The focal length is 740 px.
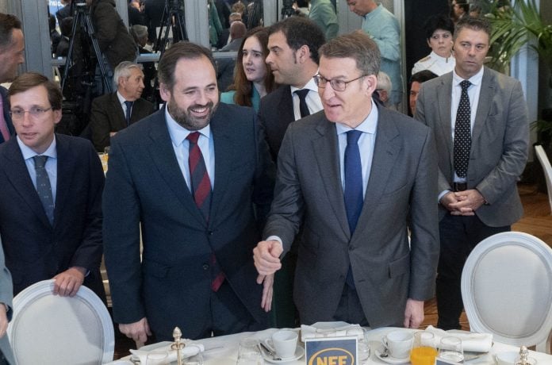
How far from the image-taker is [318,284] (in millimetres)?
2434

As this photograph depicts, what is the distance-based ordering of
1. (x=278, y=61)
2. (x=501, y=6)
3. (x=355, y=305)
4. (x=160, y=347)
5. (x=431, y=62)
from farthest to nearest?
(x=501, y=6) > (x=431, y=62) > (x=278, y=61) > (x=355, y=305) > (x=160, y=347)

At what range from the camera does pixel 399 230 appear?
2438mm

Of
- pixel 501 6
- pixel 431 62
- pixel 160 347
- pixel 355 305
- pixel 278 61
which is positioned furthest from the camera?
pixel 501 6

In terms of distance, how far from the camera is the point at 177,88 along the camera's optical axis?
90.4 inches

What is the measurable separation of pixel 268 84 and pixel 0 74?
121 centimetres

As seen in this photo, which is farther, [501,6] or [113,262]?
[501,6]

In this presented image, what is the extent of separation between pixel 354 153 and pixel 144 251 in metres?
0.77

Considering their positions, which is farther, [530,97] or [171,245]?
[530,97]

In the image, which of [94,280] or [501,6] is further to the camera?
[501,6]

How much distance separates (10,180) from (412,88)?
2.58 metres

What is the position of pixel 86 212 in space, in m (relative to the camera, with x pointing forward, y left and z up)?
(2.81, 0.72, -0.11)

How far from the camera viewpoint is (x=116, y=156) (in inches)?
92.5

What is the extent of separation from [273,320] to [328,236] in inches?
42.7

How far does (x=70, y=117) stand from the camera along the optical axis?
6547 mm

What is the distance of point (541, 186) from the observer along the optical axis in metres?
7.09

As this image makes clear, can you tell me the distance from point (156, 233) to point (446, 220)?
1599mm

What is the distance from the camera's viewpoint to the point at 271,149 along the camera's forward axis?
10.2 ft

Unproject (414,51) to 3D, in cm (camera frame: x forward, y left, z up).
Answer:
(699, -131, 125)

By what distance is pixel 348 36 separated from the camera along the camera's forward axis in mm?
2365

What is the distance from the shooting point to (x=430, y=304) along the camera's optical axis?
4.40 m

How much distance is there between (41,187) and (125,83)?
3370mm

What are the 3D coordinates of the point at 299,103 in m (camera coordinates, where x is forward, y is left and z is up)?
(3.12, -0.10, 0.33)
